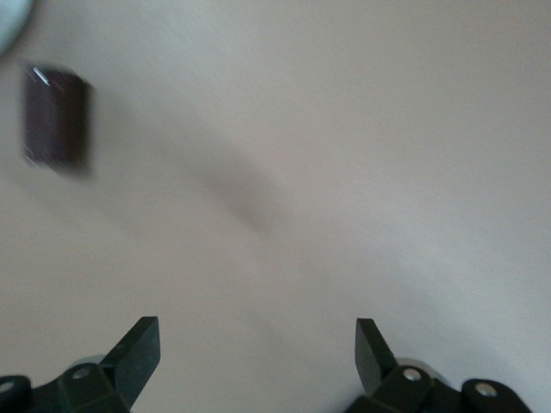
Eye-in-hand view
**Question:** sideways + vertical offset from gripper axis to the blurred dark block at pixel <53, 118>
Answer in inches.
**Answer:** Move 5.2 in to the left and 4.6 in up.

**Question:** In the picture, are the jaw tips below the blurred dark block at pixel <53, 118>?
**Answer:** Yes.

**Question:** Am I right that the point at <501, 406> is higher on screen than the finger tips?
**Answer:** No.

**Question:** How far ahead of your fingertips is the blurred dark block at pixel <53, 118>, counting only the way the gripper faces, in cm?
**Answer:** Estimated 5.5 cm.

